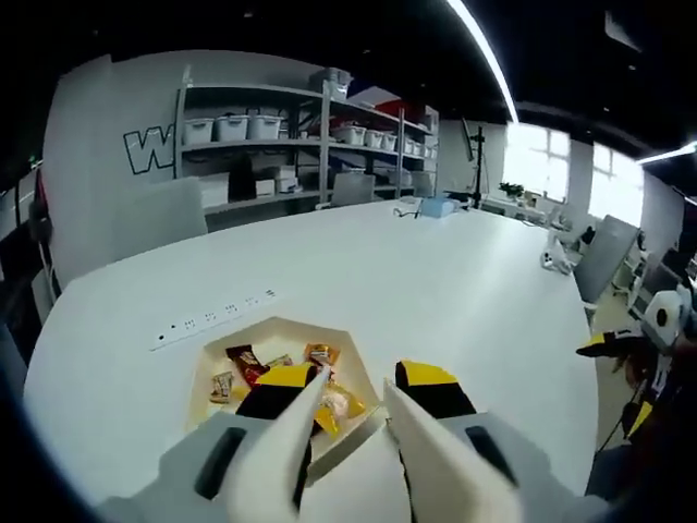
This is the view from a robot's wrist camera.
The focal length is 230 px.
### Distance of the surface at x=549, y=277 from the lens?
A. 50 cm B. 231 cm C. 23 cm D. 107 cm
A

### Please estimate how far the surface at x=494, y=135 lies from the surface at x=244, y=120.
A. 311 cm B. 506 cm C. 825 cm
B

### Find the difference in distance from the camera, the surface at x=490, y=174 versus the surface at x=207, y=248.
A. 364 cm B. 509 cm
A

